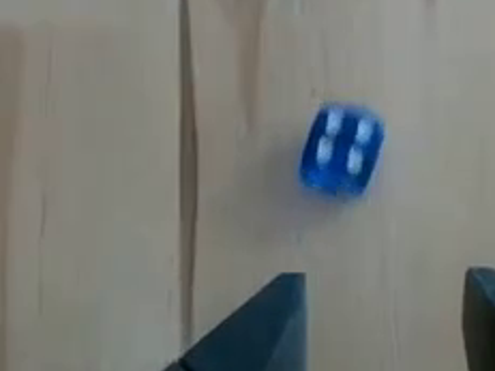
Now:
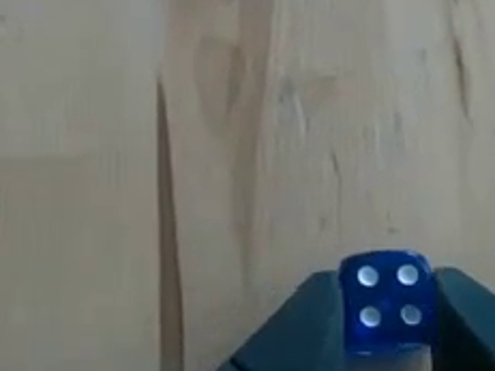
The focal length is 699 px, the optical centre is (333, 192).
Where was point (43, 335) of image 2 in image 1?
[89, 166]
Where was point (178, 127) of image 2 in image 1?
[197, 9]
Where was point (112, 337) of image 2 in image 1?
[142, 171]
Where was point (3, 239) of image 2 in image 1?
[55, 90]
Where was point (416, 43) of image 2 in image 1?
out of view
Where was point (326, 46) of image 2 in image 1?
out of view
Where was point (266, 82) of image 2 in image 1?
out of view
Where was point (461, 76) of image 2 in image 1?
out of view
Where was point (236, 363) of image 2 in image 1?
on the gripper
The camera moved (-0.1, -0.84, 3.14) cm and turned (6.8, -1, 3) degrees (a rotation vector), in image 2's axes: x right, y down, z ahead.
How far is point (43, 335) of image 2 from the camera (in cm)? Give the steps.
Match in image 1: (89, 166)
Lens distortion: small
With the camera's turn undone = (89, 166) rotated by (-6.8, 1, -3) degrees = (103, 261)
Shift in y = 261 - 335 = -74 px
Pixels from centre = 261 - 192 = 69 px
Depth = (focal length * move down - pixels from centre * move ahead) / shift = (699 * (-0.84) - 69 * 3.14) / (-74) = (-587.16 - 216.66) / (-74) = -803.82 / (-74) = 10.9 cm
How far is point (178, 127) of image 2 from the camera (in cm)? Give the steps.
Match in image 1: (197, 9)
Lens distortion: small
With the camera's turn undone = (197, 9) rotated by (-6.8, 1, -3) degrees = (206, 103)
Shift in x = 206 - 178 = 28 px
Pixels from centre = 206 - 333 = -127 px
Depth = (focal length * move right - pixels from centre * move ahead) / shift = (699 * (-0.1) - (-127) * 3.14) / 28 = (-69.9 - (-398.78)) / 28 = 328.88 / 28 = 11.7 cm
